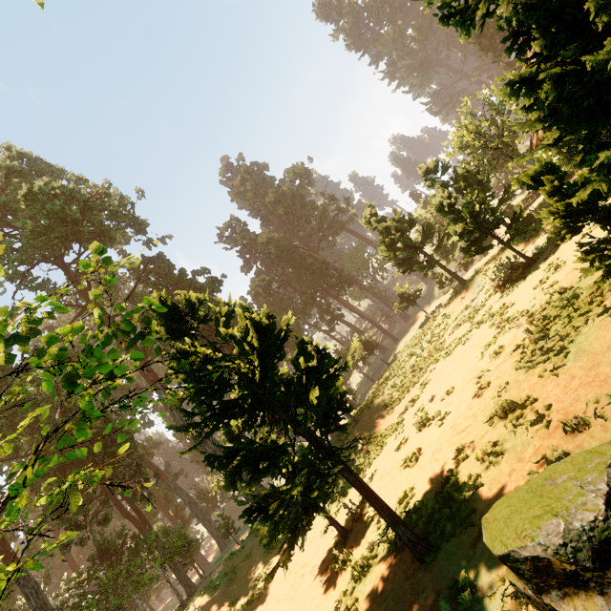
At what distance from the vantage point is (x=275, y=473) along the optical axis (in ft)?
38.9

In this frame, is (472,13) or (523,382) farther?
(523,382)

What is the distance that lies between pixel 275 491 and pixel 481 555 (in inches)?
149

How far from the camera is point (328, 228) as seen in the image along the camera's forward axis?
179 ft

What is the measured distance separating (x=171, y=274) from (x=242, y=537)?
30.0 m

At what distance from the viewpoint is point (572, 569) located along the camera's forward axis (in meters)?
2.84

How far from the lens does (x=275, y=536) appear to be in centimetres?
549

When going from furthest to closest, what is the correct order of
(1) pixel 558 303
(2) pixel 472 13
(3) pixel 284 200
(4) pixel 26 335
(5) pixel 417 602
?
(3) pixel 284 200 > (1) pixel 558 303 > (5) pixel 417 602 > (4) pixel 26 335 > (2) pixel 472 13

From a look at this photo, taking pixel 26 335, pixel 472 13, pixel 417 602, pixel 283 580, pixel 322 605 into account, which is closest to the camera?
pixel 472 13

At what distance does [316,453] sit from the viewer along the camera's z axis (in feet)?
23.5

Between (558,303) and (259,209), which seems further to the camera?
(259,209)

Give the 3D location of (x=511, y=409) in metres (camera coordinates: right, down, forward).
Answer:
(5.18, 2.61, 7.70)

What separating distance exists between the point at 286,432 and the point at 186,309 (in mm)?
4279

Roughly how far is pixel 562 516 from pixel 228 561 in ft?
70.0

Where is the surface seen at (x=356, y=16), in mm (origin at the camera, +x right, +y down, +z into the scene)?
(13344, -75448, 79812)

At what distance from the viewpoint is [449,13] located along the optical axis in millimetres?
3428

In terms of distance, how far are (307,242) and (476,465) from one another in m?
54.2

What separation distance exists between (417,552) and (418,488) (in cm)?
273

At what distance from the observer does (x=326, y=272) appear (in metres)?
49.9

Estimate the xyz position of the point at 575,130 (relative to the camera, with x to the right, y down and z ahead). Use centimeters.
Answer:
(293, -190, 331)

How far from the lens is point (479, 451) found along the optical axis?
7539mm

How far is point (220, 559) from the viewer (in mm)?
32062

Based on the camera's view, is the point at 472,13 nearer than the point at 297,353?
Yes
